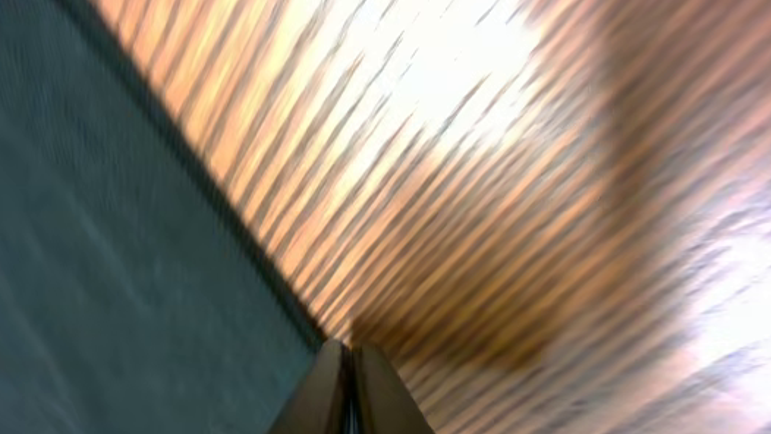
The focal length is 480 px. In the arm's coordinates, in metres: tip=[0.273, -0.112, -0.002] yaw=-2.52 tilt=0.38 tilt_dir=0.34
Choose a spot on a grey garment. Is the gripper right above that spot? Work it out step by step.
Grey garment: pixel (94, 337)
Where the gripper would land: (362, 342)
Gap right in the picture ~ -0.084 m
Gap up in the picture ~ -0.023 m
Picture right, in the arm's axes = (cos(yaw), sin(yaw)) = (cos(-2.52), sin(-2.52)) = (-0.813, -0.582)
Picture up, in the arm's axes = (-sin(yaw), cos(yaw)) = (0.582, -0.813)
Move = gap right * picture right + gap up * picture up = -0.084 * (-0.813, -0.582) + (-0.023) * (0.582, -0.813) = (0.055, 0.068) m
New position = tip + move = (0.273, -0.112) + (0.055, 0.068) = (0.328, -0.044) m
Distance to move = sqrt(0.055**2 + 0.068**2) = 0.087 m
Lined up (within 0.02 m)? 0.087 >= 0.02, so no
